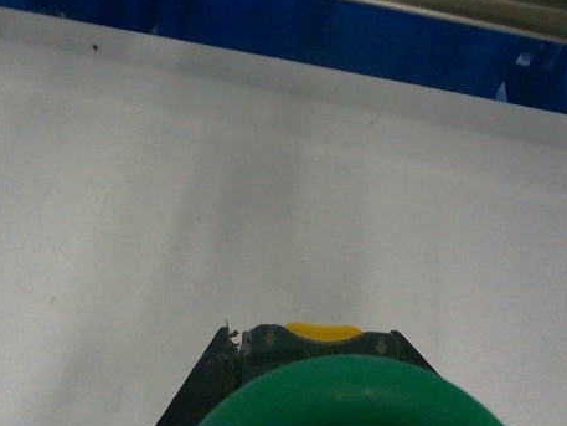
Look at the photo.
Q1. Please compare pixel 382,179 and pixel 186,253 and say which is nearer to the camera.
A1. pixel 186,253

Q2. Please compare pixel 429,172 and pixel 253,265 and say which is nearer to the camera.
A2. pixel 253,265

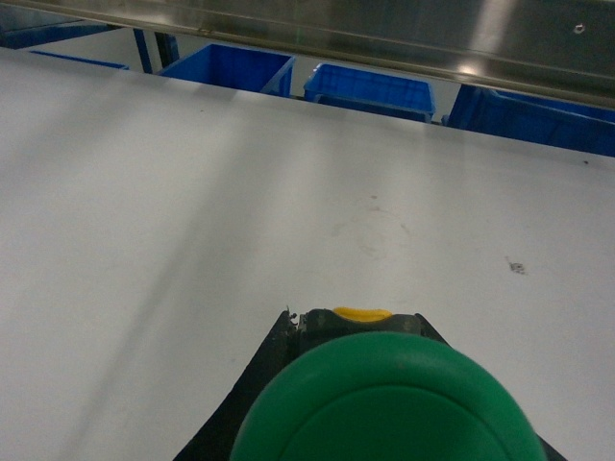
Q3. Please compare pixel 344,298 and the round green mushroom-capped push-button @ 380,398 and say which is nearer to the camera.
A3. the round green mushroom-capped push-button @ 380,398

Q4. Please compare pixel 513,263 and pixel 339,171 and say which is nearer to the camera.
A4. pixel 513,263

